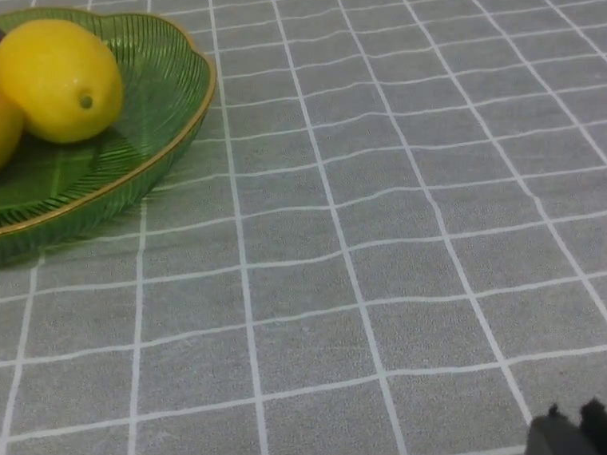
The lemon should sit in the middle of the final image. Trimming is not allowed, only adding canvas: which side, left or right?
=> left
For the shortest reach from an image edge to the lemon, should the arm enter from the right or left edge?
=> left
